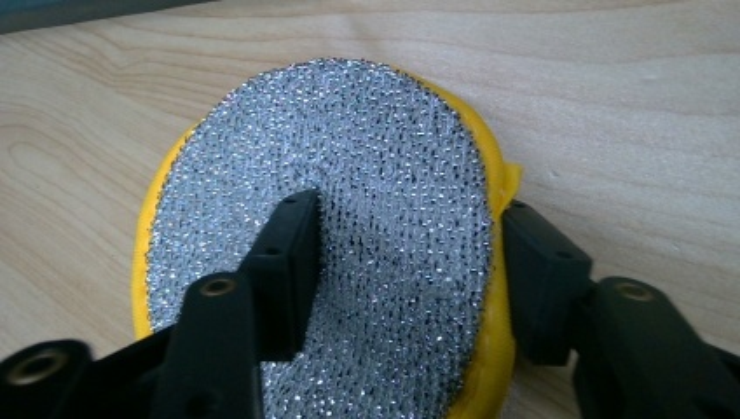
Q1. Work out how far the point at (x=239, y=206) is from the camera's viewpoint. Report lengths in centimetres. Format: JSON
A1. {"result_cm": 10.8}

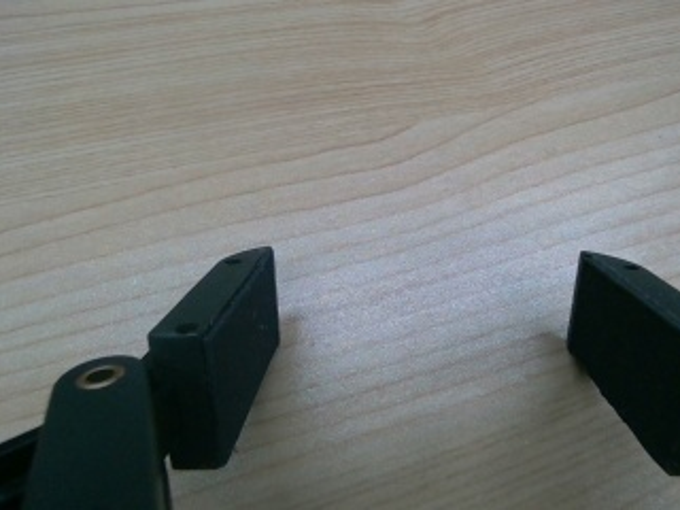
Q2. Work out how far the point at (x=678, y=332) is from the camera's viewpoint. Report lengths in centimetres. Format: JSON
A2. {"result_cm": 6.0}

